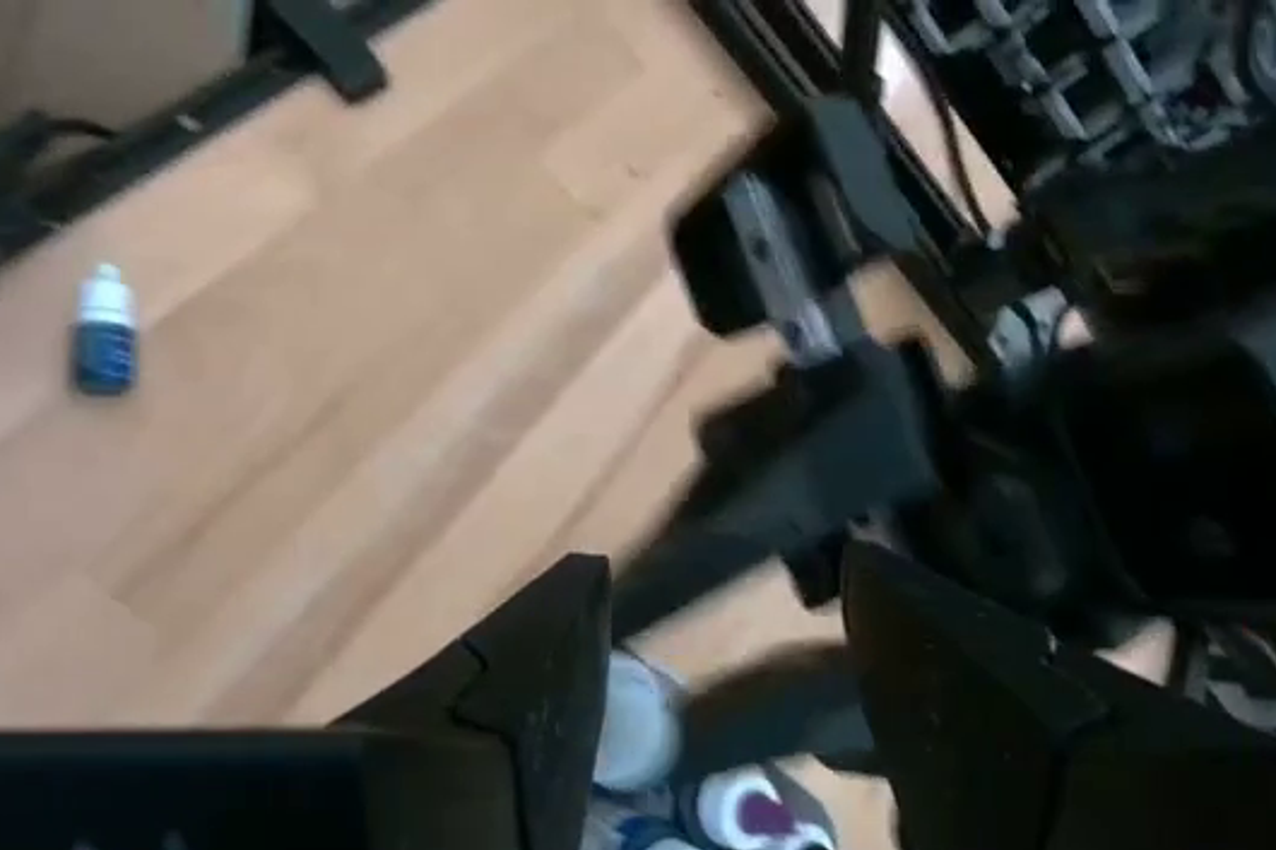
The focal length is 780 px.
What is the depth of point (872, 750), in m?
0.132
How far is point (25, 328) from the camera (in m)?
0.275
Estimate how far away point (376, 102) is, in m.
0.367
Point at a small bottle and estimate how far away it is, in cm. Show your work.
Pixel: (107, 309)
Endpoints: (104, 266), (104, 393)
Size in pixels = 393 - 266 = 127 px
Actual size ≈ 4.7 cm
Distance from the camera = focal length * actual size / size in pixels = 780 * 4.7 / 127 = 28.9 cm
